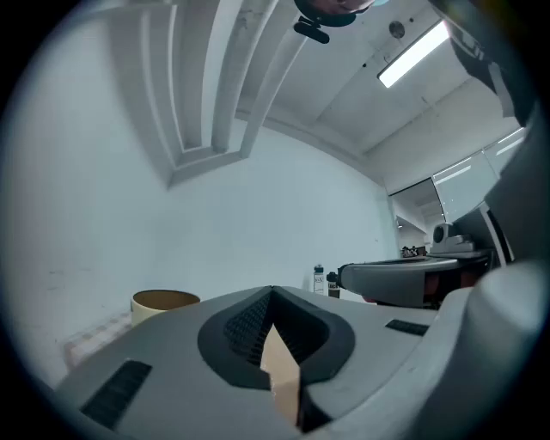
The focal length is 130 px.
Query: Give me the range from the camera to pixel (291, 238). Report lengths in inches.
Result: 40.1 inches
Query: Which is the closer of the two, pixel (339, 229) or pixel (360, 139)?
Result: pixel (339, 229)
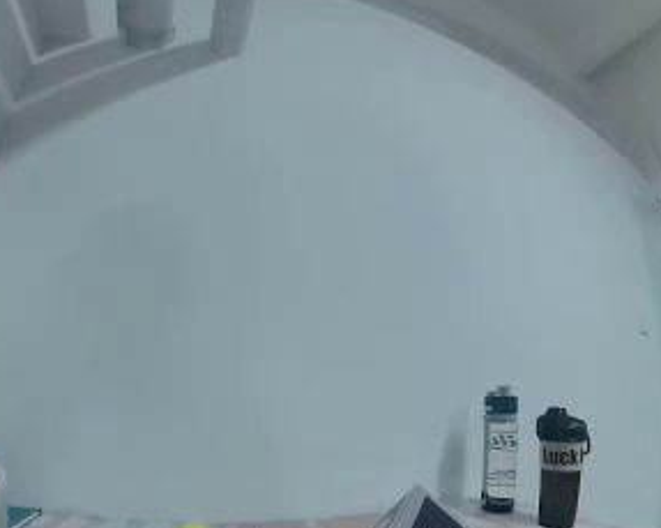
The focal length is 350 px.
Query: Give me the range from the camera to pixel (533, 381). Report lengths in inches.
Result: 35.8 inches
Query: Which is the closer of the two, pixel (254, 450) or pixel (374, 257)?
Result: pixel (254, 450)
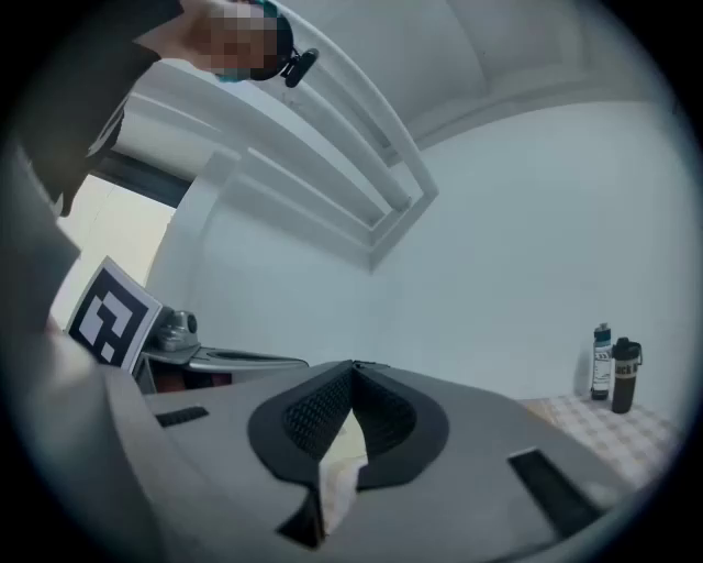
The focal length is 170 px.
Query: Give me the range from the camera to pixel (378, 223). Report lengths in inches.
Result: 48.7 inches
